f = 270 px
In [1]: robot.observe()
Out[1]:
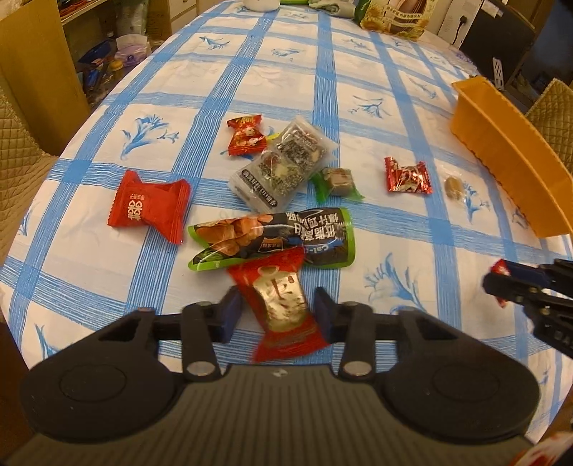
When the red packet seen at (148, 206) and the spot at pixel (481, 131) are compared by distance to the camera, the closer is the red packet seen at (148, 206).
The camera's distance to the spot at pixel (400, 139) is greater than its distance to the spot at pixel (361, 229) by 62 mm.
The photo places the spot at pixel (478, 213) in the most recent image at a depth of 239 mm.
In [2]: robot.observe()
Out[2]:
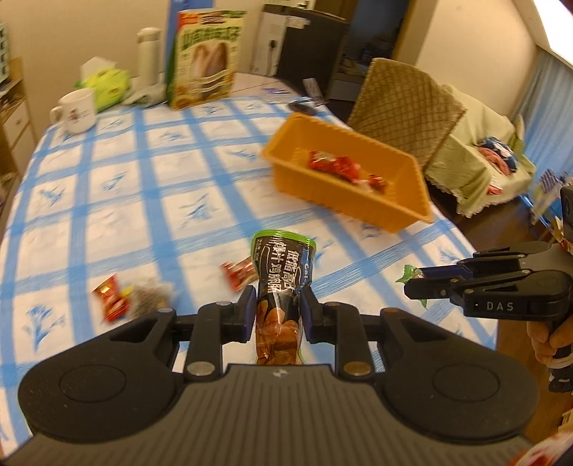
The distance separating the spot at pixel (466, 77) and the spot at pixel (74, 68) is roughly 2902 mm.
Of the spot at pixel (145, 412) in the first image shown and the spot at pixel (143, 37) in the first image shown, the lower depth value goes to the spot at pixel (145, 412) in the first image shown.
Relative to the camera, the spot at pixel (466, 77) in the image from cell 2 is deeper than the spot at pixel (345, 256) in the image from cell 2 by 1373 mm.
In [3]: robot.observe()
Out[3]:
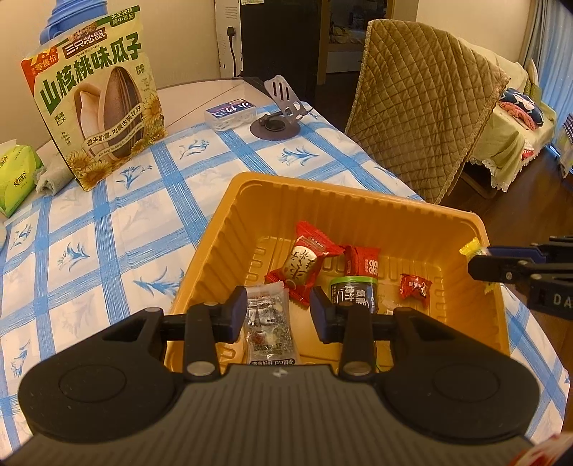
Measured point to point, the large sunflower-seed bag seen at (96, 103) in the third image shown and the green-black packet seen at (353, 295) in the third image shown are 413 mm apart.
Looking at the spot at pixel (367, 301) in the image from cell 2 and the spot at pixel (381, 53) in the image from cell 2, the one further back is the spot at pixel (381, 53) in the image from cell 2.
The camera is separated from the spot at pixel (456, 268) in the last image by 242 mm.
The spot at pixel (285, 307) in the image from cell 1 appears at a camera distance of 138 mm.
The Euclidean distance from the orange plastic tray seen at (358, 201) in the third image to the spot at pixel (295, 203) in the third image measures 62 mm.
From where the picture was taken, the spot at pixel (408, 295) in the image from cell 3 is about 236 mm away.
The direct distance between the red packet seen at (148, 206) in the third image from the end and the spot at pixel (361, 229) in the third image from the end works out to 160 mm.
